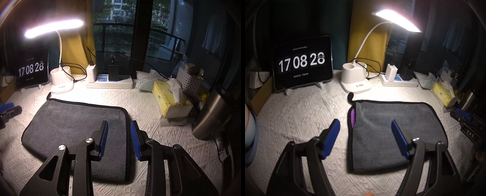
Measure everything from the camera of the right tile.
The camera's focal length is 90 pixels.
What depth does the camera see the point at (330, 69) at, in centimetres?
32 centimetres
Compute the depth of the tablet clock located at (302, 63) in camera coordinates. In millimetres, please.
265 millimetres
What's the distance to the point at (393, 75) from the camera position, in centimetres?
34 centimetres
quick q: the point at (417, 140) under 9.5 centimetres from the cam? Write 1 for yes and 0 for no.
1
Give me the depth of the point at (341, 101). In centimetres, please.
28 centimetres
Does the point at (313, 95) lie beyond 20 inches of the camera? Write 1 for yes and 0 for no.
0
